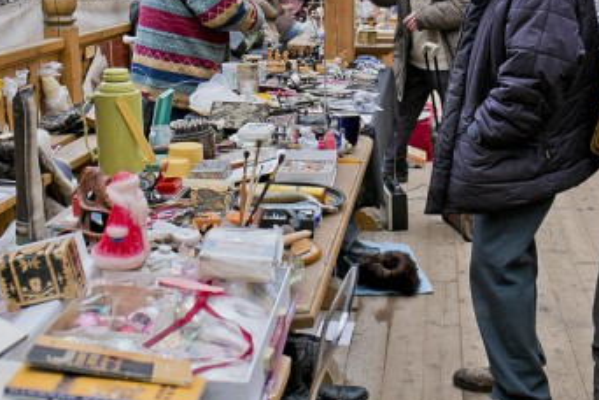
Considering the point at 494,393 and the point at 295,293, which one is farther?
the point at 494,393

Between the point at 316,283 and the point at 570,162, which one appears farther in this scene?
the point at 570,162

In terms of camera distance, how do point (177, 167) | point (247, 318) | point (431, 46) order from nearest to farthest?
point (247, 318), point (177, 167), point (431, 46)

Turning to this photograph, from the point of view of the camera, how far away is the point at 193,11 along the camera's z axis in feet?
12.5

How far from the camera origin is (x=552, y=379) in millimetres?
3412

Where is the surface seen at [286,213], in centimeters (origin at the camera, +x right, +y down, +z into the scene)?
(-3, 3, 245)

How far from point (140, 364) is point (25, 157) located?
0.83m

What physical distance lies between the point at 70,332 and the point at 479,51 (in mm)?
1682

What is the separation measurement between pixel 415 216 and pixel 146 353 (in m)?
4.24

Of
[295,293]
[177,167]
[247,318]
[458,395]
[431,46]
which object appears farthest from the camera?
[431,46]

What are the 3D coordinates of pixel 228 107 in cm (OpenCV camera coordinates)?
(-28, -36, 364)

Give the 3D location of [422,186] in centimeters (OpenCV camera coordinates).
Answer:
(83, -9, 619)

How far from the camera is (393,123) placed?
18.8 ft

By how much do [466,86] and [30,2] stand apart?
2612 mm

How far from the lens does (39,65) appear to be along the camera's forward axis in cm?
402

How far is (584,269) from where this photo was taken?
4.56m

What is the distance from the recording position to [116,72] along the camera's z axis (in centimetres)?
259

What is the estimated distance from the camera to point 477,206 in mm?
2778

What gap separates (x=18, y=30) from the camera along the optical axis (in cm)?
455

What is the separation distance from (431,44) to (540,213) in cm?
256

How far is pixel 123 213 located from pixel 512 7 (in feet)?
4.38

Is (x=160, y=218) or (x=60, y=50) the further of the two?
(x=60, y=50)

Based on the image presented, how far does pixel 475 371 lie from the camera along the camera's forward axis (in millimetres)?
3395
